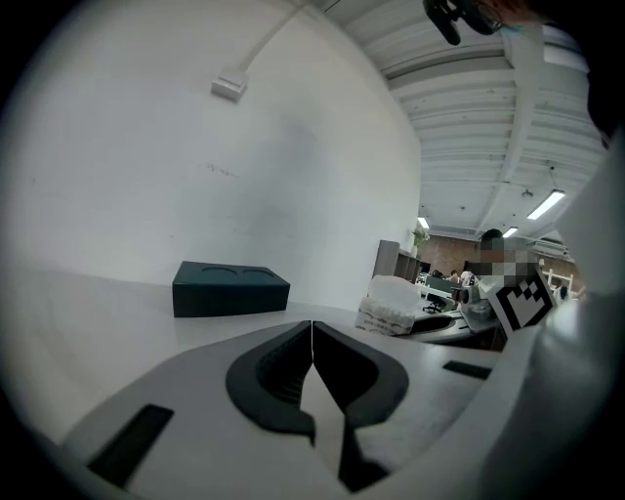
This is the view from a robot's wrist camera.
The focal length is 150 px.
**Which one is closer to the lens, the spot at (234,269) or the spot at (345,254), in this image?**
The spot at (234,269).

**Which one is closer to the lens, the spot at (267,127) or the spot at (217,278), in this image?**
The spot at (217,278).

**Which one is closer to the lens, the spot at (251,261) or the spot at (241,180), in this image?**
The spot at (241,180).

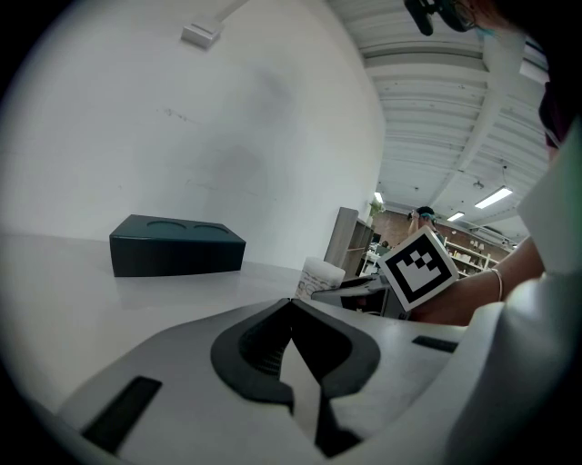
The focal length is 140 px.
**Which one is closer to the lens, the spot at (326,189) or the spot at (354,214), in this image?**
The spot at (326,189).

**Which one is closer to the lens, the spot at (324,145) or the spot at (376,174), in this image?**
The spot at (324,145).

